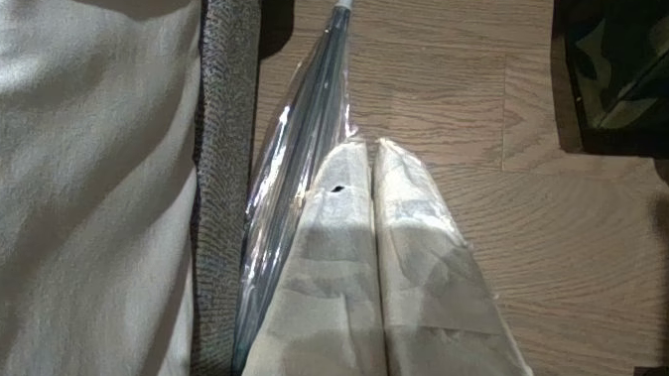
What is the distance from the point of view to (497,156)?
2.226 feet

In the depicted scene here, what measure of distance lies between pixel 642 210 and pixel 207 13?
20.79 inches

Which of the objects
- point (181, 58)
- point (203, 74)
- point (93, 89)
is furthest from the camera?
point (203, 74)

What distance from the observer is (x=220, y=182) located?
14.45 inches

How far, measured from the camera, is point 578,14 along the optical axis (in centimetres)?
67.4

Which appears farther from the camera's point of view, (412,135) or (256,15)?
(412,135)

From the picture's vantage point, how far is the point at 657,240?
67.5cm

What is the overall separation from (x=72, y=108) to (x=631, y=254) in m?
0.618

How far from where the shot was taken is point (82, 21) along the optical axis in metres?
0.196

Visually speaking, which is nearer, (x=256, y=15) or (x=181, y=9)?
(x=181, y=9)

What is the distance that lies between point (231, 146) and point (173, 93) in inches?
5.39

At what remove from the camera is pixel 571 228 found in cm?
67.1

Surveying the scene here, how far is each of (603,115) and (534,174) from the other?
88mm

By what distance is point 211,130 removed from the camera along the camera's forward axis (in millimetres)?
344

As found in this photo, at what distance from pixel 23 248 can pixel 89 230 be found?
0.109 feet

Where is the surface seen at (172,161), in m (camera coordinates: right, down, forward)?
(-0.067, -0.011, 0.264)

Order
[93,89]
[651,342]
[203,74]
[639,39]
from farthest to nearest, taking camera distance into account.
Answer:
[651,342] > [639,39] > [203,74] > [93,89]

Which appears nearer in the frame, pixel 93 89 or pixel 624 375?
pixel 93 89

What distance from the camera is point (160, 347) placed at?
271mm

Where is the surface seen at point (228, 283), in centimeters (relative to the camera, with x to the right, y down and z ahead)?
(-6.6, 5.9, 39.6)

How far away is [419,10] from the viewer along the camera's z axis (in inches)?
27.45

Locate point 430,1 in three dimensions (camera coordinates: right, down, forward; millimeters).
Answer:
(102, -201, 699)

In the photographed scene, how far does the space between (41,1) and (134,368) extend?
5.62 inches
